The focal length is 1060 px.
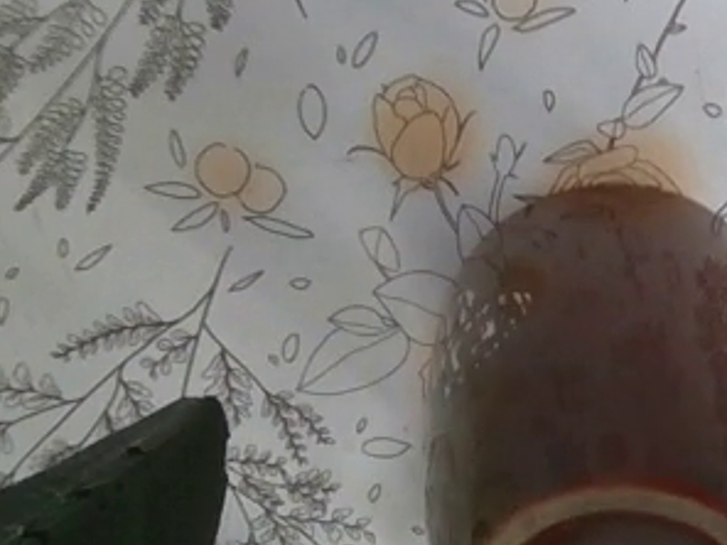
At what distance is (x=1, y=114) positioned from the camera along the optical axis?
0.699ft

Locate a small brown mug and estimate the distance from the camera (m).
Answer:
(620, 450), 0.124 m

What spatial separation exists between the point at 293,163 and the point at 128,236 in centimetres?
3.7

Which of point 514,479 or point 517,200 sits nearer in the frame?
point 514,479

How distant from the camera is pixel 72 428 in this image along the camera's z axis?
23.5cm

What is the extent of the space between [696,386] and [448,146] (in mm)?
79

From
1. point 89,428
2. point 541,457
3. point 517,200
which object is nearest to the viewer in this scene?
point 541,457

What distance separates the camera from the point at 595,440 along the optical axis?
12.7 centimetres

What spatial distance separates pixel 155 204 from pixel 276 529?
0.246 ft

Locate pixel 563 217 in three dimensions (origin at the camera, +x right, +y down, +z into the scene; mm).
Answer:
(35, -10, 180)

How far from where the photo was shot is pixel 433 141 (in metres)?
0.20

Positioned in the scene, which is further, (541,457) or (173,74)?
(173,74)

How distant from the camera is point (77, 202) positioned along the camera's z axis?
21.6 centimetres

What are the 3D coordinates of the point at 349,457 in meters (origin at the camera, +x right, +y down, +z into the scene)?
(-0.002, 0.039, 0.225)

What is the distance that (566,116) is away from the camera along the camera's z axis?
191 mm

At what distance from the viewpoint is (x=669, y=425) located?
12.8 cm

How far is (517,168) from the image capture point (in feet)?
0.64
